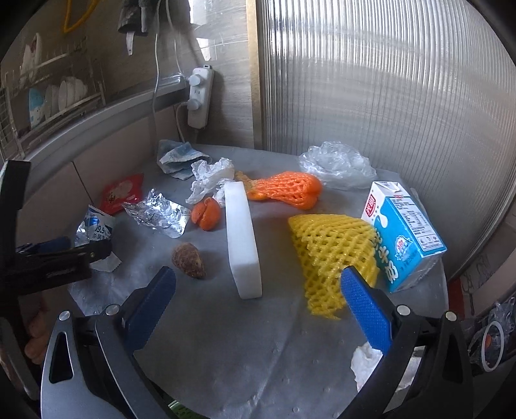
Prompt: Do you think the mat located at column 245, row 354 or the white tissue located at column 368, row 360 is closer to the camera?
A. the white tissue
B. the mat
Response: A

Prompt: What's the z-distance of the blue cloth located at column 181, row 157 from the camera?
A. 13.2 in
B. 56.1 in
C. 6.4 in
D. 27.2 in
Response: A

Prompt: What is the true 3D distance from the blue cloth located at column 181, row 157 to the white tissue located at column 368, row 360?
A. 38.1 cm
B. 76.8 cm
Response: A

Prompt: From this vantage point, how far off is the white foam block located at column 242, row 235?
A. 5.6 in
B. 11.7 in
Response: A

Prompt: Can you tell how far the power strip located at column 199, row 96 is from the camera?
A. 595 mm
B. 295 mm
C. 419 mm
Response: C

